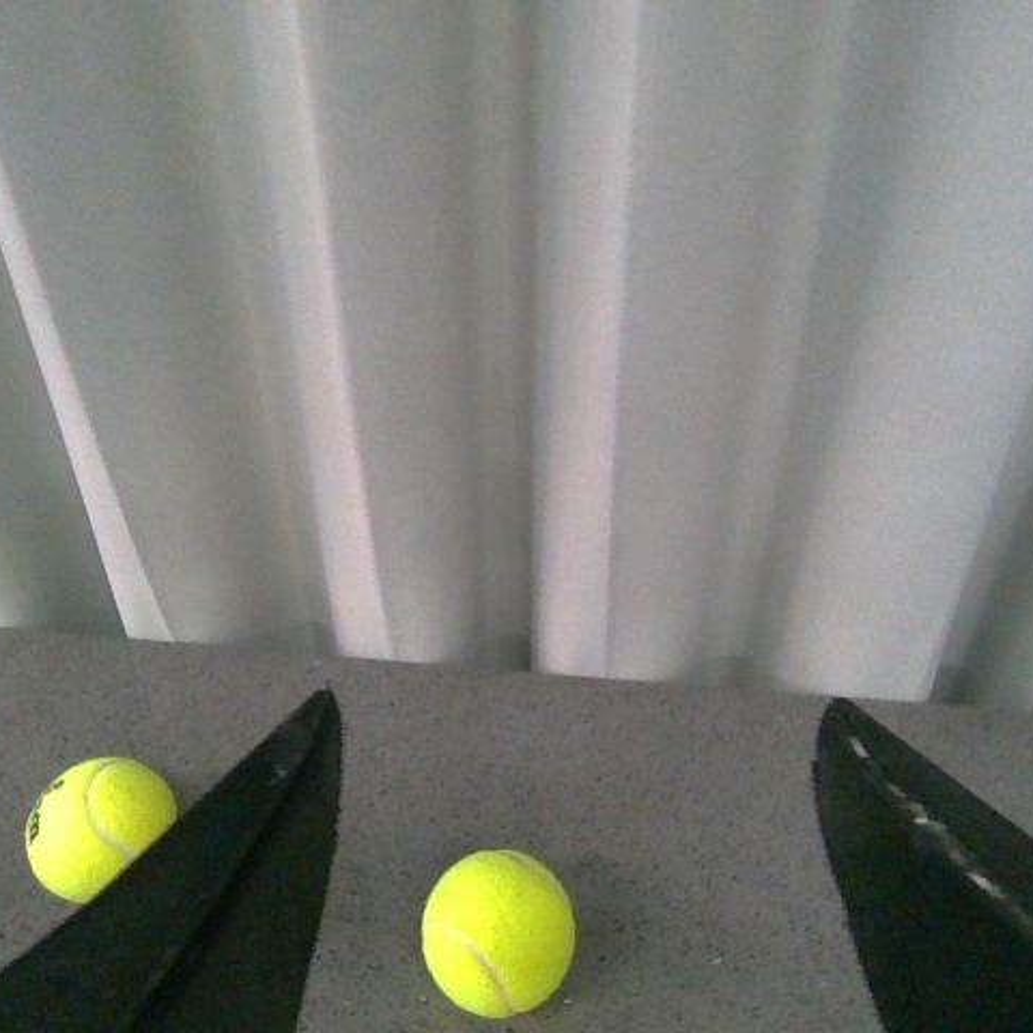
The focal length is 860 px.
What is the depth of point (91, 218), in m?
0.442
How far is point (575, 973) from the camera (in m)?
0.399
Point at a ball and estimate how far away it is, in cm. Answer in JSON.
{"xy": [498, 915], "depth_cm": 36.2}
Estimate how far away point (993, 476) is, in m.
0.446
